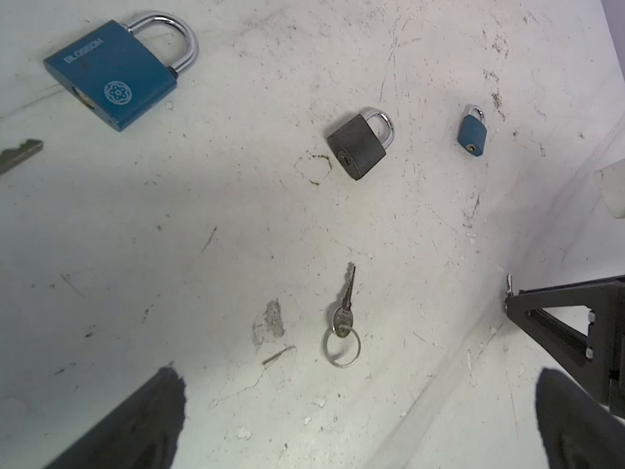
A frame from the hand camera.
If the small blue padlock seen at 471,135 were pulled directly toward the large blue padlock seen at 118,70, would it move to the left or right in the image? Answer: Left.
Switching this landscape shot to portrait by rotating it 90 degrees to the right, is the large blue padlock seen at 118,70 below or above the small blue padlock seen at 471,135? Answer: Above.
